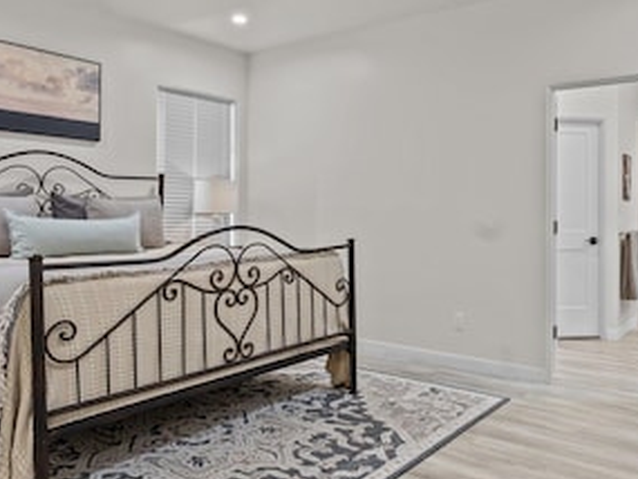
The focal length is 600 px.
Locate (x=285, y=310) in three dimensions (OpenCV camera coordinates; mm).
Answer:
(-170, 402, 3494)

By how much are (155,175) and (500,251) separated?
2.93 meters

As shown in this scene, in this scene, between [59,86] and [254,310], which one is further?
[59,86]

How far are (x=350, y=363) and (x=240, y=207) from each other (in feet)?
8.65

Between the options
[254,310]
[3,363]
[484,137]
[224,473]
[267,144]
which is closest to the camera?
[3,363]

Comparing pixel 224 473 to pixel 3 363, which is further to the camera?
pixel 224 473

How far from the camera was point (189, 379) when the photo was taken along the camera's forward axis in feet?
9.59

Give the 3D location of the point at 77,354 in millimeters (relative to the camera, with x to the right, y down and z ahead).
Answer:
(-930, 450, 2492)

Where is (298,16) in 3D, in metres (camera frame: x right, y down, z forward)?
(-0.14, -1.81, 4.84)

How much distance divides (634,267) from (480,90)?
10.2 feet

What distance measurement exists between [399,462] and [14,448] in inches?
62.6

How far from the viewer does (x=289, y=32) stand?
526cm

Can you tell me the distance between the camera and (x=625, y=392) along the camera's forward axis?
12.4 feet

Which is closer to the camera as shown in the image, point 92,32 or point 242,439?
point 242,439

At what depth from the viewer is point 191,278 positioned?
292 centimetres

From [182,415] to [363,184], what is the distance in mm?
2438

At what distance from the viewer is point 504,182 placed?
4271mm

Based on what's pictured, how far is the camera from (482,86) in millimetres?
4357

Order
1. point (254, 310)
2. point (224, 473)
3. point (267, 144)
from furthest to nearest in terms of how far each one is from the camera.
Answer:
point (267, 144) > point (254, 310) > point (224, 473)

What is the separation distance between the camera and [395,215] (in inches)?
194

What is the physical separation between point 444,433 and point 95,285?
190 cm

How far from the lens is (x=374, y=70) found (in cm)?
498

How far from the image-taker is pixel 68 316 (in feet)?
8.06
